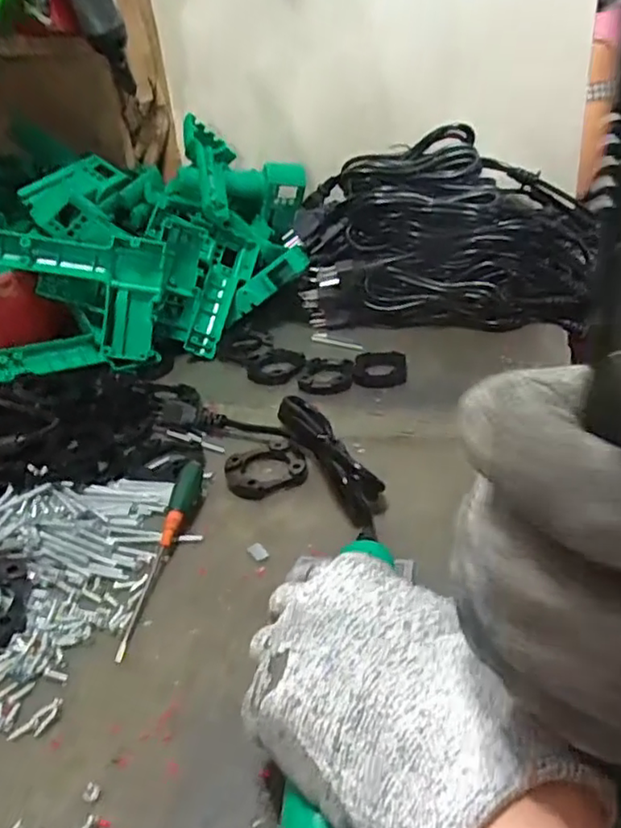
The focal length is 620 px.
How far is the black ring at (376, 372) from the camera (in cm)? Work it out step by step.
Edge pixels: (352, 369), (407, 369)
True size ≈ 5.3 cm
Size in the image = 407 - 352 = 55 px
Depth = focal length * true size / size in the image = 620 * 5.3 / 55 = 59.7 cm
